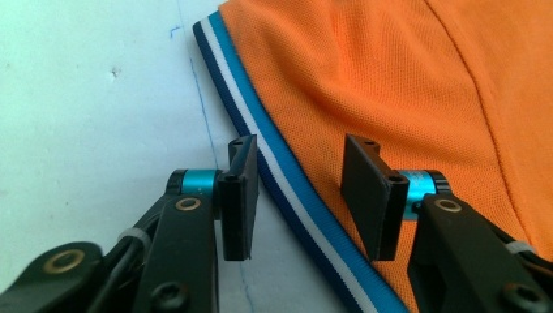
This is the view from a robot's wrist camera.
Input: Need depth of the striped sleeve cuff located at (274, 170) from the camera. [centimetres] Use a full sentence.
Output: The image puts the striped sleeve cuff located at (274, 170) at a depth of 11.3 centimetres.
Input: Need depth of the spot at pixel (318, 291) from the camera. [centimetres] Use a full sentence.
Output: The image puts the spot at pixel (318, 291) at a depth of 10.0 centimetres.
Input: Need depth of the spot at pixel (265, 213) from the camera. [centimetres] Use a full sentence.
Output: The image puts the spot at pixel (265, 213) at a depth of 10.8 centimetres.
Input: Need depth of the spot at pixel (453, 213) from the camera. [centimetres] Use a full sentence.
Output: The image puts the spot at pixel (453, 213) at a depth of 6.6 centimetres.
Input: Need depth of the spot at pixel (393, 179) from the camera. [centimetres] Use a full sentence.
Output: The image puts the spot at pixel (393, 179) at a depth of 7.3 centimetres.
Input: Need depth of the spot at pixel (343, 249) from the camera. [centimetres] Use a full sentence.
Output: The image puts the spot at pixel (343, 249) at a depth of 10.5 centimetres.
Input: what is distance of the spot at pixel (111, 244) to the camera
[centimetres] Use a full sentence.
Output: From the viewpoint of this photo, the spot at pixel (111, 244) is 9.5 centimetres away.
